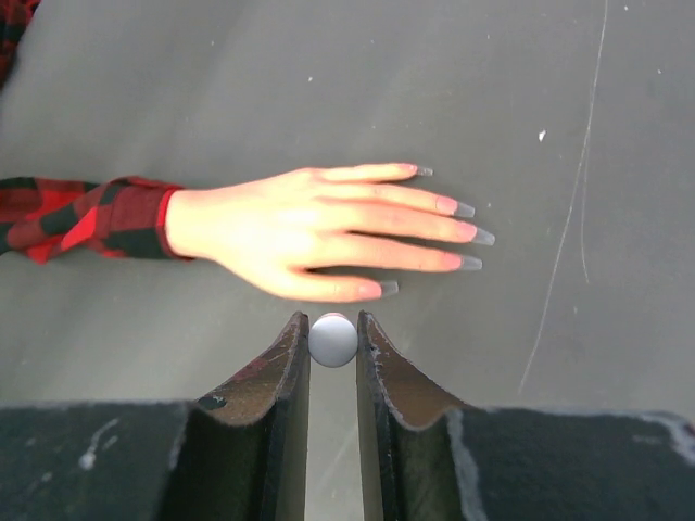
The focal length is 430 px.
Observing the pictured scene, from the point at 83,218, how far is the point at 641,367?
36.1 centimetres

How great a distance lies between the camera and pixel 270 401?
75mm

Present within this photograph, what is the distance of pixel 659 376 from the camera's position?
0.710 feet

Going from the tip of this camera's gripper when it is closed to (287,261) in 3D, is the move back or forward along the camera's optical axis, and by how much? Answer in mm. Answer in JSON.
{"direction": "forward", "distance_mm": 115}

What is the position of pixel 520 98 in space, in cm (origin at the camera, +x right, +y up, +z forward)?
(10.8, 10.3, 26.3)

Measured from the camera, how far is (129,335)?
33.3cm

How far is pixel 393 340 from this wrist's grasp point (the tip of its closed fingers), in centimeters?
12.3

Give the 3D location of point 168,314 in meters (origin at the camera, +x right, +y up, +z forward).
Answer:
(-0.136, -0.038, 0.324)

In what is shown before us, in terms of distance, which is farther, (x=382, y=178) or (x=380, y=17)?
(x=380, y=17)

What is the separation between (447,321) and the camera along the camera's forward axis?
0.26 m

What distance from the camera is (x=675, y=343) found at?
21.6 cm

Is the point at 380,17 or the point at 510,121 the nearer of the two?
the point at 510,121

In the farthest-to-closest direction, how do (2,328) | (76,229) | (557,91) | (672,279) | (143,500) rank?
1. (2,328)
2. (76,229)
3. (557,91)
4. (672,279)
5. (143,500)

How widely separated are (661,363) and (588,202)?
0.305 ft

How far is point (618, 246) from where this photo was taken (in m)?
0.23

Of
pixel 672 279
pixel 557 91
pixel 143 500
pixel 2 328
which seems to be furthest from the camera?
pixel 2 328

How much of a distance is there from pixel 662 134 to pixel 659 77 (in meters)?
0.03

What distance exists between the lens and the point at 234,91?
0.34 m

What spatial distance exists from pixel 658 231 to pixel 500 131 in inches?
4.10

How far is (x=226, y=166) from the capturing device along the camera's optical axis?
329 millimetres

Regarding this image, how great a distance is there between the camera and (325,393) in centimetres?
27.4

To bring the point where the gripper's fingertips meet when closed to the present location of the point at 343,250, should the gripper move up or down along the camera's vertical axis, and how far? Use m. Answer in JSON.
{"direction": "up", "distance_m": 0.029}

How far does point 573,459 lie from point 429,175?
25.5 cm

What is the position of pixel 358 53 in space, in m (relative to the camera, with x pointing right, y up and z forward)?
(0.008, 0.152, 0.306)

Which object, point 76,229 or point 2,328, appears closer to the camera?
point 76,229

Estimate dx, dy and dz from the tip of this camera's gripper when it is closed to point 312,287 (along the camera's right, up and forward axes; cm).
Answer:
(-1.8, 0.6, 11.9)

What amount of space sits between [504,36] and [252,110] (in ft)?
0.61
